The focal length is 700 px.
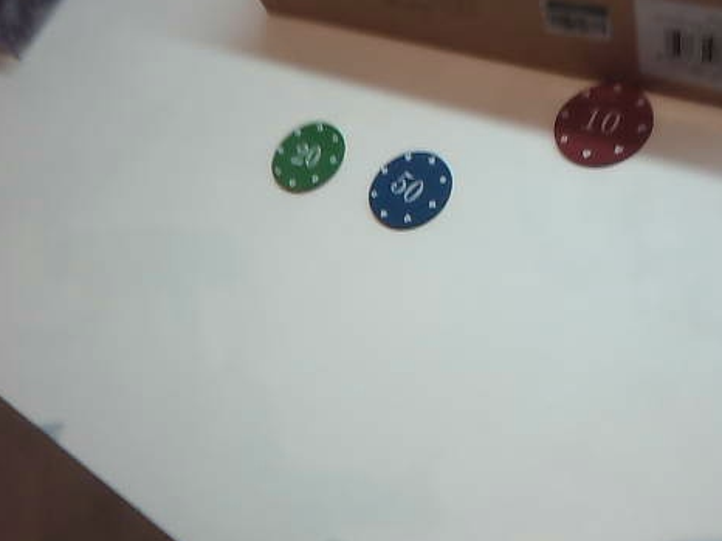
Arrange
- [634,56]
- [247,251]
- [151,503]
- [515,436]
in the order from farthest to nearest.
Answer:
[247,251]
[151,503]
[634,56]
[515,436]

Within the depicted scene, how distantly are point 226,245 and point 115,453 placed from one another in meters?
0.106

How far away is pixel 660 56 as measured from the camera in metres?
0.264

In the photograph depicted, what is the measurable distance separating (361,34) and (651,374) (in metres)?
0.226

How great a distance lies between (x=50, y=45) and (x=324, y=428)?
1.140 ft

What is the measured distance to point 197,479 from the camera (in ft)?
0.963

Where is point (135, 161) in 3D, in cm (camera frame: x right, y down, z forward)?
(-12.3, -5.9, 39.7)

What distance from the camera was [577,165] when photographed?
284 mm

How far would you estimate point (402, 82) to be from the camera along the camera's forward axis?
1.120 feet

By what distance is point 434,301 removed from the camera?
0.284 m

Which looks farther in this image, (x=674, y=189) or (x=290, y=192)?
(x=290, y=192)

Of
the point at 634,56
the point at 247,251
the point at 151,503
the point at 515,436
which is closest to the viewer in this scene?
the point at 515,436

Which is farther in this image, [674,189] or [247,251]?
[247,251]

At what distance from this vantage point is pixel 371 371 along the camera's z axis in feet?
0.926

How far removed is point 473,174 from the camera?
302 millimetres

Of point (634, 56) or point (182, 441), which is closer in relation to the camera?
point (634, 56)

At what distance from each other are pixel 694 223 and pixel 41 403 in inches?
11.91

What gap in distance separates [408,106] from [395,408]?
14.6cm

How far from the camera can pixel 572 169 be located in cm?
28.4

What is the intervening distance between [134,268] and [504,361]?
0.651ft

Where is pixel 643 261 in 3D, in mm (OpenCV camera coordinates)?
(105, -3, 256)

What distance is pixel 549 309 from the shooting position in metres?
0.263

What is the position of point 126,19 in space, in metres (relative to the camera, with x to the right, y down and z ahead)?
(-0.148, -0.158, 0.458)
